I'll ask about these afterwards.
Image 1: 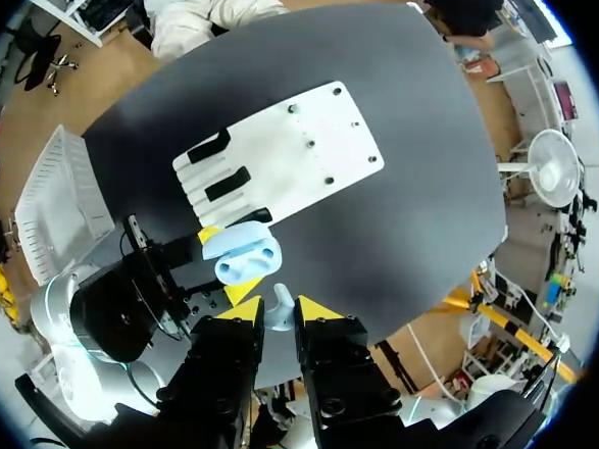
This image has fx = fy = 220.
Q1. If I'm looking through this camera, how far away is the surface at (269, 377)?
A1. ~15 inches

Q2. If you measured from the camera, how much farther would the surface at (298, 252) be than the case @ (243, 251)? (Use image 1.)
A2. ~8 inches

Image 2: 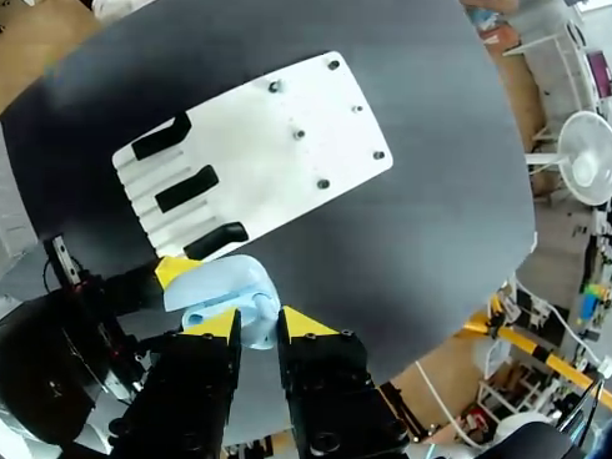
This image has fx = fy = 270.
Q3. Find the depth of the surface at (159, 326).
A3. ~11 inches

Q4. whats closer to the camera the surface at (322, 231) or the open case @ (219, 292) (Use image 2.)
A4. The open case @ (219, 292)

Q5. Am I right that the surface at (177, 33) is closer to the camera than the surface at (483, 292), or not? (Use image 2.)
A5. Yep

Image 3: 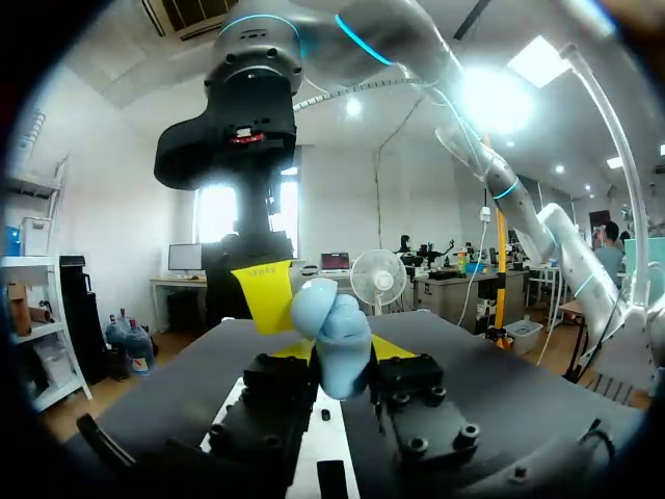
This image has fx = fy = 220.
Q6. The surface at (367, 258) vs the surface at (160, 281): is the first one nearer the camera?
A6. Yep

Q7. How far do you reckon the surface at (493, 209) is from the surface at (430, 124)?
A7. ~66 inches

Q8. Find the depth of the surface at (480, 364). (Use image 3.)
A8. ~11 inches

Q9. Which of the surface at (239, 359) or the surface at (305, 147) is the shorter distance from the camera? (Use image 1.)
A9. The surface at (239, 359)

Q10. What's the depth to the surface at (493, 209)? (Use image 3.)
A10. ~112 inches

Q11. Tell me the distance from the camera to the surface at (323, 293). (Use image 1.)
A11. ~14 inches

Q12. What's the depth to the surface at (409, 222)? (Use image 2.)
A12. ~13 inches

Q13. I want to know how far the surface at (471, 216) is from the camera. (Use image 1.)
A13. ~15 inches

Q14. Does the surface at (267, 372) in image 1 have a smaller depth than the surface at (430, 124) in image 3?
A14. Yep

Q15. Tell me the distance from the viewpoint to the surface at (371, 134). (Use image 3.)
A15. ~102 inches

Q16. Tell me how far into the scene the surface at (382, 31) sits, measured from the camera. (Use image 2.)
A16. ~11 inches

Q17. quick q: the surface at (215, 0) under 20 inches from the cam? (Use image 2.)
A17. Yep

